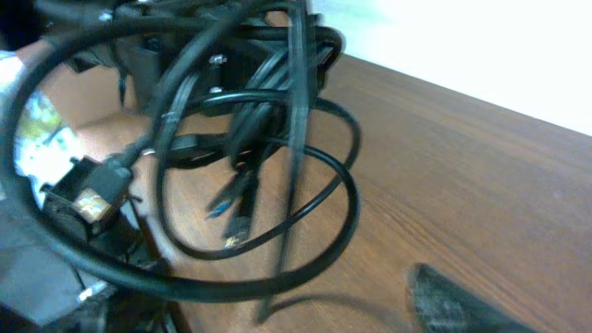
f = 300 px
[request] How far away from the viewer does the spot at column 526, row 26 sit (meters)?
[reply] 0.553
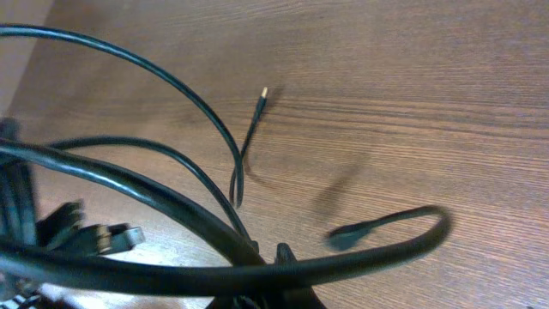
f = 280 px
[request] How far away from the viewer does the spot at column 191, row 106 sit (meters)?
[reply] 0.428
